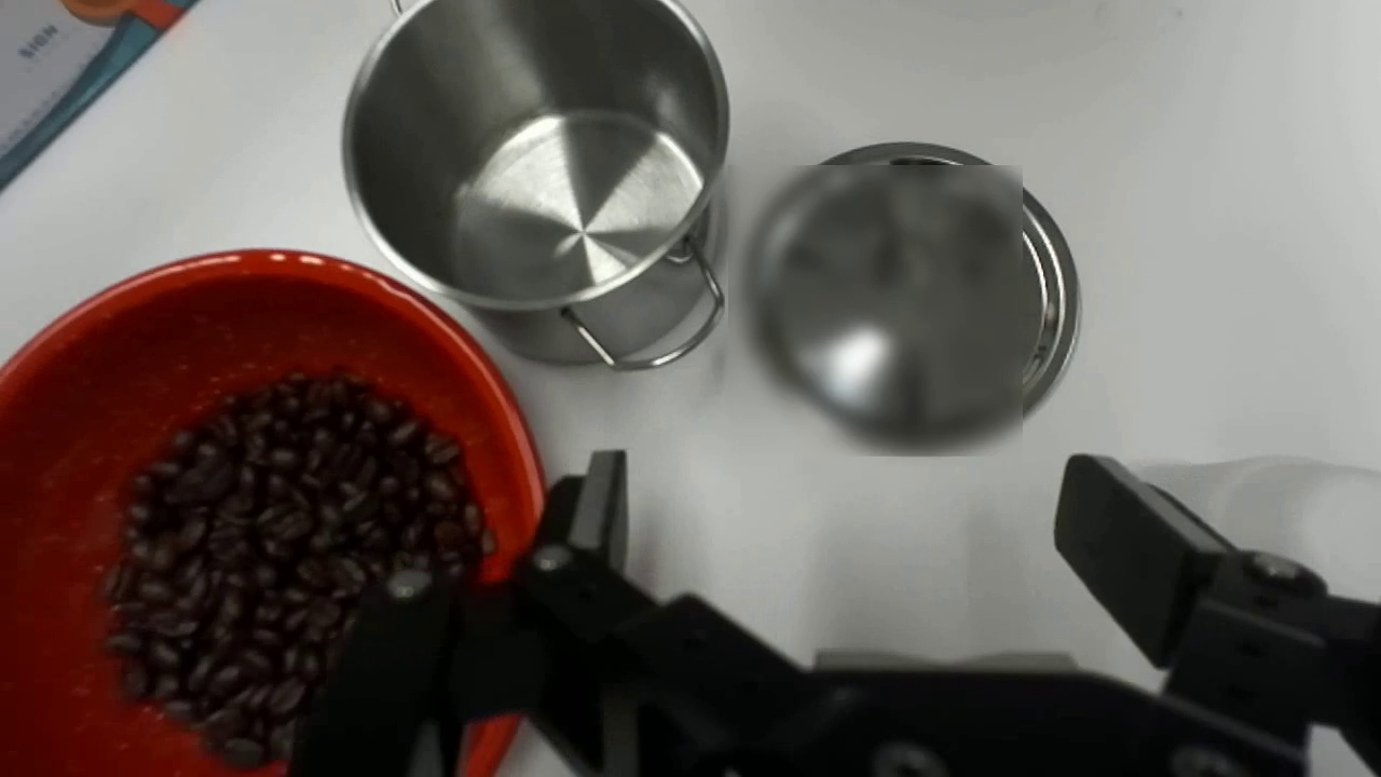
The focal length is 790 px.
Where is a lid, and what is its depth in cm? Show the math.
Position in the image: (918, 314)
Edges: (752, 304), (1040, 304)
Size in pixels = 1040 - 752 = 288 px
Physical size ~ 8.7 cm
Distance = focal length * physical size / size in pixels = 790 * 8.7 / 288 = 23.9 cm
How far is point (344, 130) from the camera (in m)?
0.192
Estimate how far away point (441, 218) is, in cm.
23.5
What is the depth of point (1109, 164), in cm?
25.0
